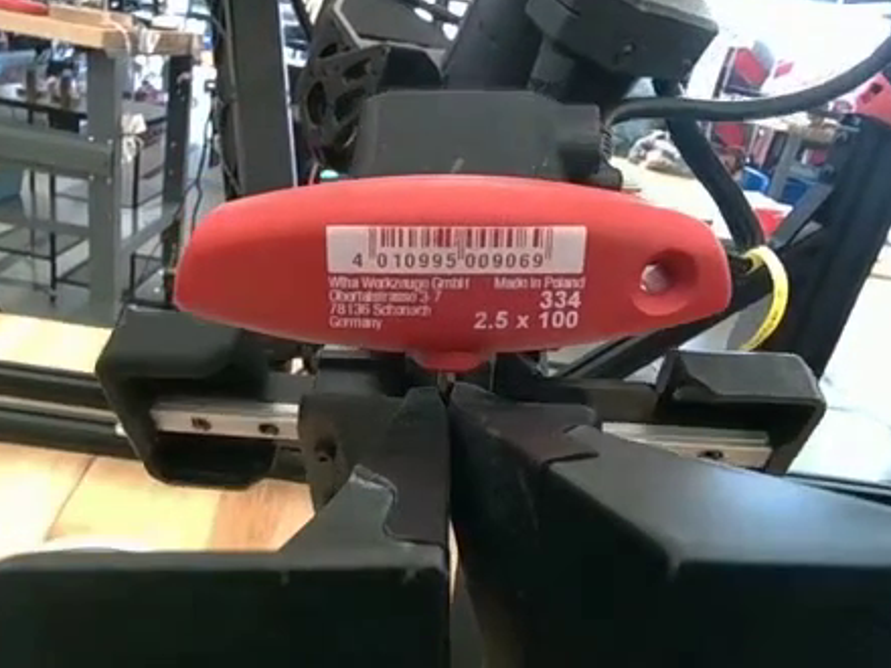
Prompt: Find the depth of the red-handled key.
1) 8.6 cm
2) 14.5 cm
Response: 1

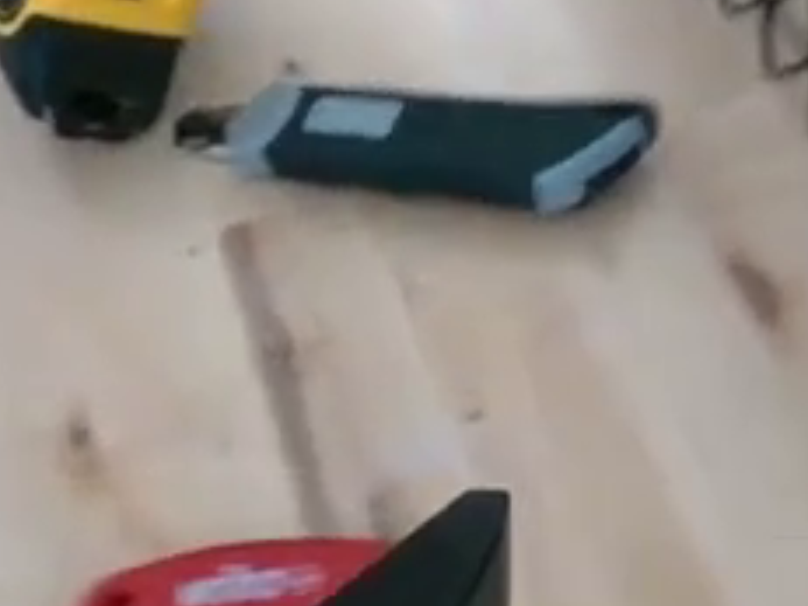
Prompt: Find the depth of the black-handled knife.
1) 49.5 cm
2) 21.9 cm
3) 32.9 cm
Response: 3

